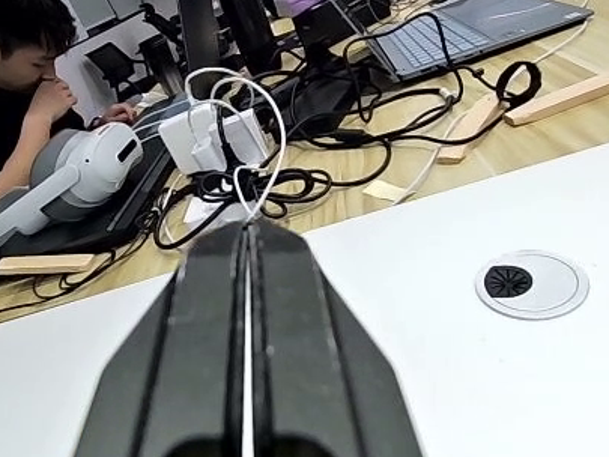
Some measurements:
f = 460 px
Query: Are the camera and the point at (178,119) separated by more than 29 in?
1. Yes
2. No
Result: 2.
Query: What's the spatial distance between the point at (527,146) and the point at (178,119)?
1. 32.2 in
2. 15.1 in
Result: 2.
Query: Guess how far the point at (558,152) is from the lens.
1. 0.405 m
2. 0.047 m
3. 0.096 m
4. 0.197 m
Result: 1.
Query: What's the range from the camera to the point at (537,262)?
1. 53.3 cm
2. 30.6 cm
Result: 2.
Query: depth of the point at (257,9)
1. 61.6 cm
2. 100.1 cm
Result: 2.
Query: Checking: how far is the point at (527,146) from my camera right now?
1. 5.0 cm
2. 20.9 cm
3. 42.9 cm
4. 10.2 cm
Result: 3.
